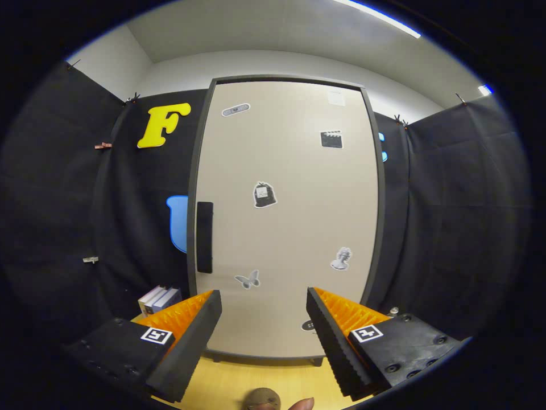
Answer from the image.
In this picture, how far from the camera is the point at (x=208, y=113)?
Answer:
36.3 cm.
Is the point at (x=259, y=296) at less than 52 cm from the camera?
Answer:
Yes.
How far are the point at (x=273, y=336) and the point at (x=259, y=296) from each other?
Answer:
14.3 cm.
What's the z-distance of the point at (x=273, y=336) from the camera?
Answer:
33.0 cm.
